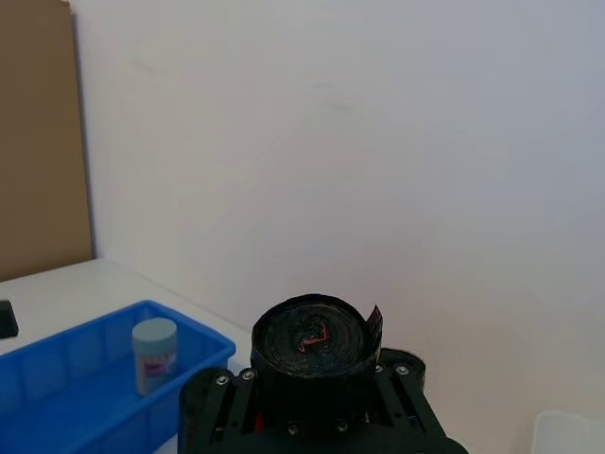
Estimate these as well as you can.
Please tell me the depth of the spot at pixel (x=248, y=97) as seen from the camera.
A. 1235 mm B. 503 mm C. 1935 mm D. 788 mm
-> B
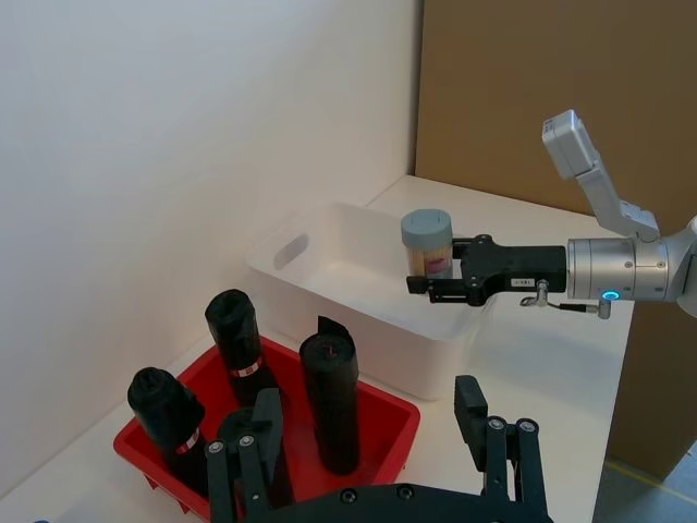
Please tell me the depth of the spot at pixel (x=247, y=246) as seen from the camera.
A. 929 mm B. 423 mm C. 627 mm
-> C
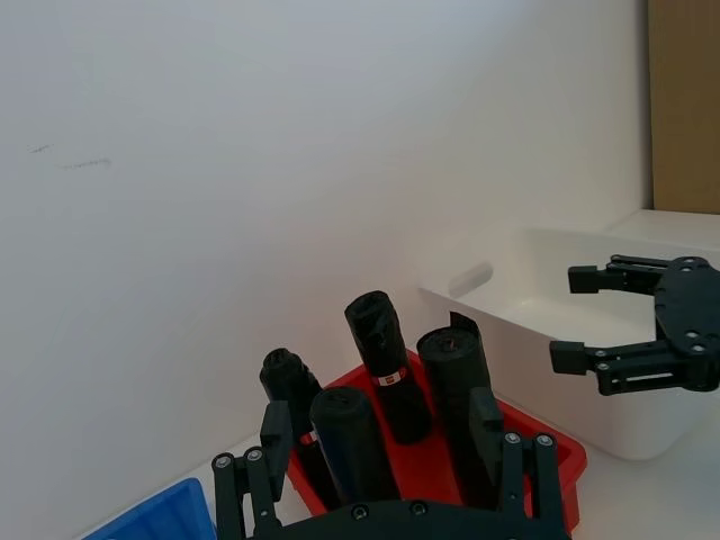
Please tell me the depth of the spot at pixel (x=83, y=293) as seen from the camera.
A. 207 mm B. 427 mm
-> B
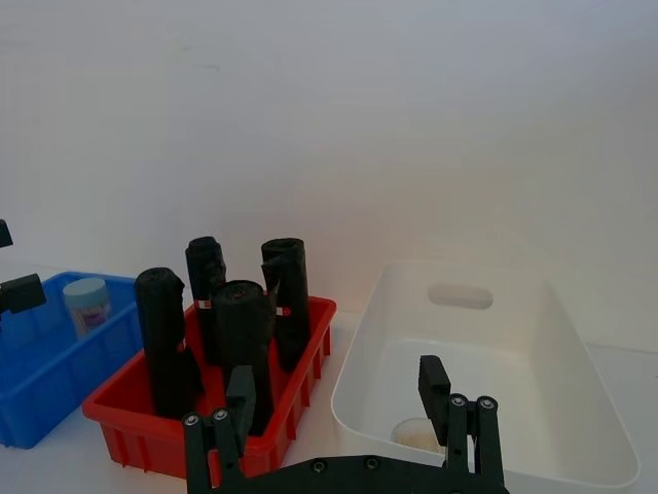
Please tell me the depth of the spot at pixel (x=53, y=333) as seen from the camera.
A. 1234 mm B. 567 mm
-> B
